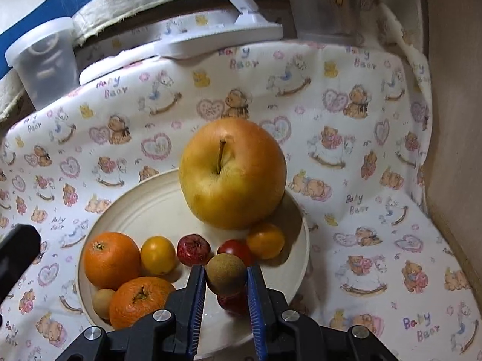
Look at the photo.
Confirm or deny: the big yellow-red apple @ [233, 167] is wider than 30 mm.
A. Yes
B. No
A
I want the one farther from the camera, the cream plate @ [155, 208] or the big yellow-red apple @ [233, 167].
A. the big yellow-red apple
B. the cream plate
B
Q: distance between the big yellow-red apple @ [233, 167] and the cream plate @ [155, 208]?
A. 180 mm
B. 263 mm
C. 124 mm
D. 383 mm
C
